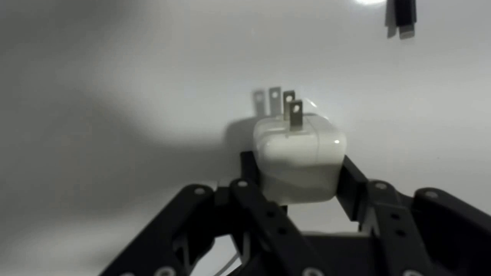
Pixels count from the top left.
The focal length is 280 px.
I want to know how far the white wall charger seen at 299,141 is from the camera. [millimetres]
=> About 139 millimetres
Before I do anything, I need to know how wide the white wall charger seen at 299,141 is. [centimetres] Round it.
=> About 5 centimetres
